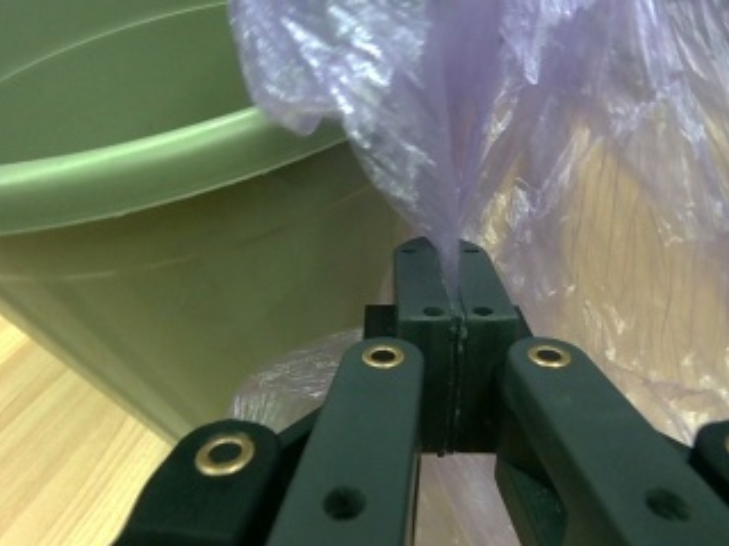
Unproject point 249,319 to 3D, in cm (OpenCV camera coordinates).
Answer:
(-3.1, 1.3, 13.5)

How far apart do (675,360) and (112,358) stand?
0.742ft

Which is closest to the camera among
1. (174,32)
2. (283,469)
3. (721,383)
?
(283,469)

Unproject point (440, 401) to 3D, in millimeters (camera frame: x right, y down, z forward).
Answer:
(13, 22, 83)

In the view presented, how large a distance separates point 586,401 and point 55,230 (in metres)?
0.103

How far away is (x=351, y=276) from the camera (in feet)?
0.443

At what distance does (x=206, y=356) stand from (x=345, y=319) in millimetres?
40

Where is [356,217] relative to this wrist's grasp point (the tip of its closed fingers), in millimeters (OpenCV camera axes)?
(-19, -21, 10)

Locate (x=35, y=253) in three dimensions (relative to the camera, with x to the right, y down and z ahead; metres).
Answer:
(-0.070, -0.004, 0.109)

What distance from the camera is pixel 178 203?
0.338 ft

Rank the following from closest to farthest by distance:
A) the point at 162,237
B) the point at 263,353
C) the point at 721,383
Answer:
the point at 162,237
the point at 263,353
the point at 721,383

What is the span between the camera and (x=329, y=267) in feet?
0.444

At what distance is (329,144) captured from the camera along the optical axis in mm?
86

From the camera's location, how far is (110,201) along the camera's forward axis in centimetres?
9.0

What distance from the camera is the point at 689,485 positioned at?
0.158 ft

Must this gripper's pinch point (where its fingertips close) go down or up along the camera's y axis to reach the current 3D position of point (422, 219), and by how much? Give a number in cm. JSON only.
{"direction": "up", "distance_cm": 1.8}

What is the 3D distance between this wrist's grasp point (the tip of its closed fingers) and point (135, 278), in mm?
70

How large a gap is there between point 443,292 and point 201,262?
0.059 m

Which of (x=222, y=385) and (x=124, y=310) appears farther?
(x=222, y=385)

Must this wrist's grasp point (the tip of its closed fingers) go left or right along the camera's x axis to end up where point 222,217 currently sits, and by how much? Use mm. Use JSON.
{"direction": "left", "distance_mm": 48}

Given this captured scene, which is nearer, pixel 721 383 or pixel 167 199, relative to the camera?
pixel 167 199

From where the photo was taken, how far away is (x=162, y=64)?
0.860ft

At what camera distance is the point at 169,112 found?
0.273 meters

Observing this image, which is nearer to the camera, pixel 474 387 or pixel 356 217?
pixel 474 387

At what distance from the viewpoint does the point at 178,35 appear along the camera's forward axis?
25.9cm

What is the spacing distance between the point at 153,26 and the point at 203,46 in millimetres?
24

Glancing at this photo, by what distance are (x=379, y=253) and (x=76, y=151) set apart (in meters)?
0.183
